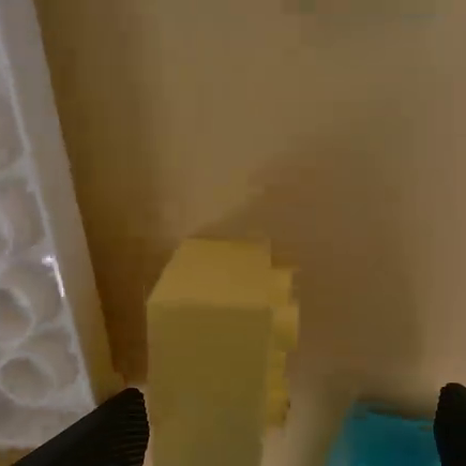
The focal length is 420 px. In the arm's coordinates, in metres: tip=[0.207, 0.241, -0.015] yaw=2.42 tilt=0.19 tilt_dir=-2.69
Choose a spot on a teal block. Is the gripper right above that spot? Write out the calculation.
Teal block: pixel (395, 464)
Where the gripper would land: (288, 377)
Error right in the picture ~ 0.025 m
Error up in the picture ~ -0.016 m
Picture right, in the arm's axes = (cos(yaw), sin(yaw)) = (cos(2.42), sin(2.42)) = (-0.751, 0.661)
Picture up, in the arm's axes = (-sin(yaw), cos(yaw)) = (-0.661, -0.751)
Move = error right * picture right + error up * picture up = 0.025 * (-0.751, 0.661) + (-0.016) * (-0.661, -0.751) = (-0.008, 0.029) m
New position = tip + move = (0.207, 0.241) + (-0.008, 0.029) = (0.199, 0.270) m
Length of the move = sqrt((-0.008)**2 + 0.029**2) = 0.030 m
Lined up (within 0.02 m)? 0.030 >= 0.02, so no
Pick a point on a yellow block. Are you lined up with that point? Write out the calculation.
Yellow block: pixel (209, 372)
Where the gripper would land: (288, 377)
Error right in the picture ~ -0.016 m
Error up in the picture ~ 0.021 m
Picture right, in the arm's axes = (cos(yaw), sin(yaw)) = (cos(2.42), sin(2.42)) = (-0.751, 0.661)
Picture up, in the arm's axes = (-sin(yaw), cos(yaw)) = (-0.661, -0.751)
Move = error right * picture right + error up * picture up = -0.016 * (-0.751, 0.661) + 0.021 * (-0.661, -0.751) = (-0.002, -0.026) m
New position = tip + move = (0.207, 0.241) + (-0.002, -0.026) = (0.205, 0.215) m
Length of the move = sqrt((-0.002)**2 + (-0.026)**2) = 0.026 m
Lined up (within 0.02 m)? 0.026 >= 0.02, so no
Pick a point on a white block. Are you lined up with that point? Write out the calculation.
White block: pixel (29, 242)
Where the gripper would land: (288, 377)
Error right in the picture ~ -0.051 m
Error up in the picture ~ 0.040 m
Picture right, in the arm's axes = (cos(yaw), sin(yaw)) = (cos(2.42), sin(2.42)) = (-0.751, 0.661)
Picture up, in the arm's axes = (-sin(yaw), cos(yaw)) = (-0.661, -0.751)
Move = error right * picture right + error up * picture up = -0.051 * (-0.751, 0.661) + 0.040 * (-0.661, -0.751) = (0.012, -0.064) m
New position = tip + move = (0.207, 0.241) + (0.012, -0.064) = (0.219, 0.177) m
Length of the move = sqrt(0.012**2 + (-0.064)**2) = 0.065 m
Lined up (within 0.02 m)? 0.065 >= 0.02, so no
